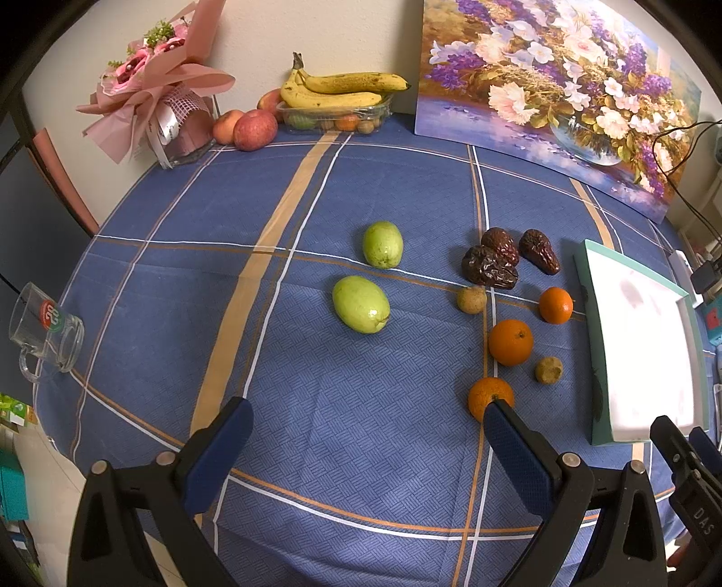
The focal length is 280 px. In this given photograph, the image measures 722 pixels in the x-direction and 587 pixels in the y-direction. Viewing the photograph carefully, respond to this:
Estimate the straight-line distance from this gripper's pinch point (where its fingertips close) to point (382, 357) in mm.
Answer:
91

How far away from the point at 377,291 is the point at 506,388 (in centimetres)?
12.5

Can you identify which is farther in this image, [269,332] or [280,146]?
[280,146]

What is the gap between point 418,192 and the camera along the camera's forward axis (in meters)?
0.308

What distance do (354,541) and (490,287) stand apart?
253mm

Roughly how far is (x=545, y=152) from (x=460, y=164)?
183 mm

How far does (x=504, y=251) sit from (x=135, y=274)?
44.1 centimetres

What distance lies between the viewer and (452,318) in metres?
0.235

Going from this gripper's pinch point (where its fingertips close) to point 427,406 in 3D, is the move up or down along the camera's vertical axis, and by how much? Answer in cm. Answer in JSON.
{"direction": "down", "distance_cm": 3.4}

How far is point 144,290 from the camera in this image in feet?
0.843

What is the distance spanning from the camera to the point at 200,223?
0.985 ft

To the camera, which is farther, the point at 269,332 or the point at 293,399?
the point at 269,332

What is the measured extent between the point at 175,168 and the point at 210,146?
81 mm

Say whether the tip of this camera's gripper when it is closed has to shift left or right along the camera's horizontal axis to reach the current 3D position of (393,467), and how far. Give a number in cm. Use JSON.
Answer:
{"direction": "right", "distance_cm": 2.2}

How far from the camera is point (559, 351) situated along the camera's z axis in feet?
0.715

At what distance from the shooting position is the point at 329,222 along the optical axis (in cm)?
28.8

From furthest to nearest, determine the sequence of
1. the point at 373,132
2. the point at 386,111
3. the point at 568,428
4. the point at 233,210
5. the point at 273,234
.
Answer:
1. the point at 373,132
2. the point at 386,111
3. the point at 233,210
4. the point at 273,234
5. the point at 568,428

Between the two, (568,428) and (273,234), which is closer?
(568,428)

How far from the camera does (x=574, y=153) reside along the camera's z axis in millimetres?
315

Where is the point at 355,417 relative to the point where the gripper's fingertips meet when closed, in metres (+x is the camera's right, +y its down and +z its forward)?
(-0.006, 0.041, 0.070)

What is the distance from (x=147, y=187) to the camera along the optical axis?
0.365m

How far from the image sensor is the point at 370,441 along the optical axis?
19.1 cm

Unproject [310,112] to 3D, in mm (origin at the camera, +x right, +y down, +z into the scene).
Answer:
(-87, -328, 348)

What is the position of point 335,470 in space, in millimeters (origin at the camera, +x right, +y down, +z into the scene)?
(-22, 113, 182)

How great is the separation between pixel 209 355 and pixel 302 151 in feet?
1.062

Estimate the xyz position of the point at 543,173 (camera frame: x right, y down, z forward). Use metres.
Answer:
(0.299, -0.241, 0.347)

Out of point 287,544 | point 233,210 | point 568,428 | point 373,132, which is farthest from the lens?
point 373,132
